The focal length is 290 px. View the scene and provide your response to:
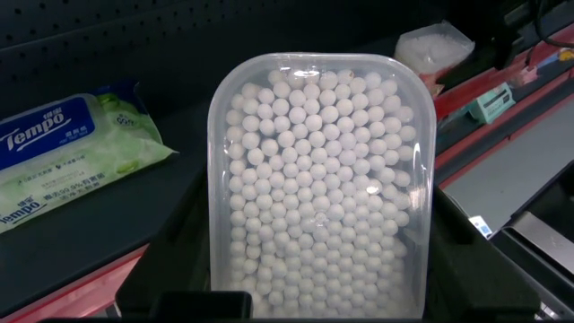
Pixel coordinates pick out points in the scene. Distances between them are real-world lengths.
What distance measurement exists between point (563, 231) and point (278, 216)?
590 mm

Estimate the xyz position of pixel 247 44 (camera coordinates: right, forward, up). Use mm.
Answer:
(-60, 459, 190)

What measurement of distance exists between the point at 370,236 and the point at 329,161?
0.094ft

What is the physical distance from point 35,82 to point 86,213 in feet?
0.710

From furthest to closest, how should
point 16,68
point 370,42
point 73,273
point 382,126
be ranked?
point 370,42 → point 16,68 → point 73,273 → point 382,126

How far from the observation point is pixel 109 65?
41.5 centimetres

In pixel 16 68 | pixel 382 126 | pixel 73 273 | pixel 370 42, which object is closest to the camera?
pixel 382 126

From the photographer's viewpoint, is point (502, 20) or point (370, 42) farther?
point (370, 42)

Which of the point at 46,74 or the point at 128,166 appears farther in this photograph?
the point at 46,74

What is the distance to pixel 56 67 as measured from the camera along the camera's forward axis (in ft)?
1.297

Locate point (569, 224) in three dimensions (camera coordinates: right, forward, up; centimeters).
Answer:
(46.5, 47.7, -9.6)

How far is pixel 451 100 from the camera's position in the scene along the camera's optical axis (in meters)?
0.443

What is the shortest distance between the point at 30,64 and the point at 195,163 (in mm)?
259

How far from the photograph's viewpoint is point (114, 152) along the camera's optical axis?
29.4 cm

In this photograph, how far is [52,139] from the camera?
0.280 m

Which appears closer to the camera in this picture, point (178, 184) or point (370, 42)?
point (178, 184)

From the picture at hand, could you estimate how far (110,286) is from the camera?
288 millimetres

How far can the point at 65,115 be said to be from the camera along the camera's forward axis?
293mm

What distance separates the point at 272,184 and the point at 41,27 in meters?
0.434

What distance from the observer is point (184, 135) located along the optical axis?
36.7 cm

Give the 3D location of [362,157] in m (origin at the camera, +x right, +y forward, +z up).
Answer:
(0.025, 0.097, 0.003)

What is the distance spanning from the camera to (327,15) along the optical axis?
1.667ft
